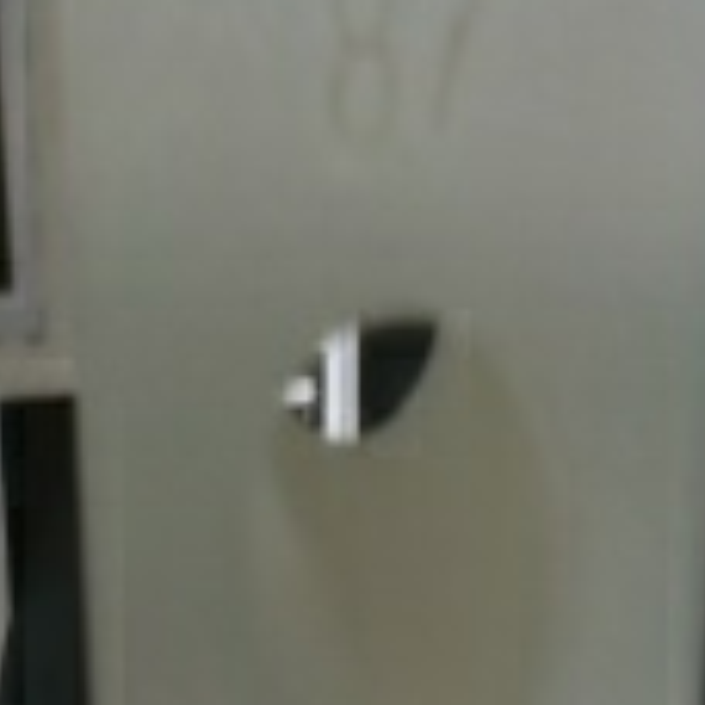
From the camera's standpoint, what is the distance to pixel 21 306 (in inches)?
3.57

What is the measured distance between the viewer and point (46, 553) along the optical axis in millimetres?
198

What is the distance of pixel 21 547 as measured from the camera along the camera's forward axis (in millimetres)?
197

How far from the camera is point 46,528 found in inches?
7.77
